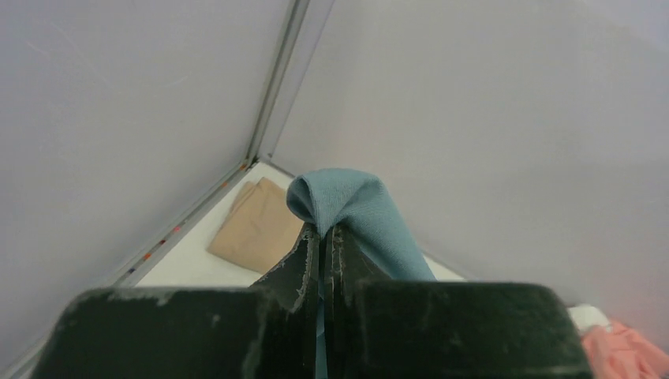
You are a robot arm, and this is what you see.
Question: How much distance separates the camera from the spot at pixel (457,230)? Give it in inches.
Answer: It's about 32.5 in away.

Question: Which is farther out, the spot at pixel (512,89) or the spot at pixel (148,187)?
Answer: Probably the spot at pixel (512,89).

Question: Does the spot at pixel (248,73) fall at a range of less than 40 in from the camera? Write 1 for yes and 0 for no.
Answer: 1

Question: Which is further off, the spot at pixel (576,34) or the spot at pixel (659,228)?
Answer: The spot at pixel (659,228) is farther.

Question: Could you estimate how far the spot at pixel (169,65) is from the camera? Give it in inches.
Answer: About 16.4 in.

